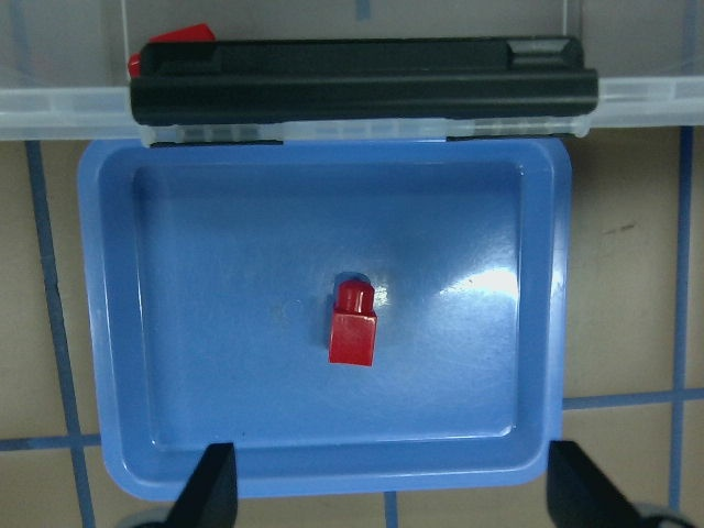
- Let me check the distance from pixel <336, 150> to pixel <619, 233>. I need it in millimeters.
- 223 mm.
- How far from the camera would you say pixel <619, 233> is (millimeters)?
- 385 mm.
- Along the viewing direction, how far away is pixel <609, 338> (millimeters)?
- 397 mm.
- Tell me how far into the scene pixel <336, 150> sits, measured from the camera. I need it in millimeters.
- 356 mm.
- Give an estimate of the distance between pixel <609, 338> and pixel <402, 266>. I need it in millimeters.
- 174 mm.
